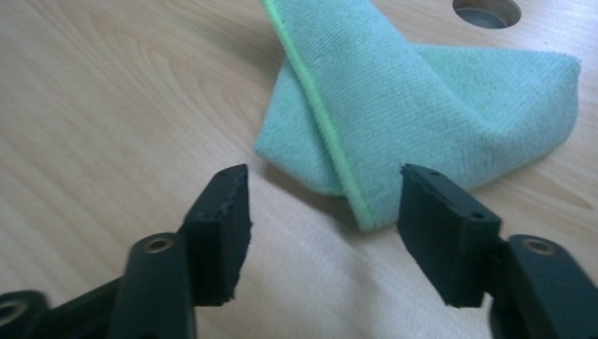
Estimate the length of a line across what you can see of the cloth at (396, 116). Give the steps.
Physical size: about 17.0 cm
Edges: (266, 109), (573, 127)
Apparent size = sqrt((573 - 266)^2 + (127 - 109)^2) = 308 px
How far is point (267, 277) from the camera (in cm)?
14.0
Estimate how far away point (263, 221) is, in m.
0.154
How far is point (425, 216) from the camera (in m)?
0.085
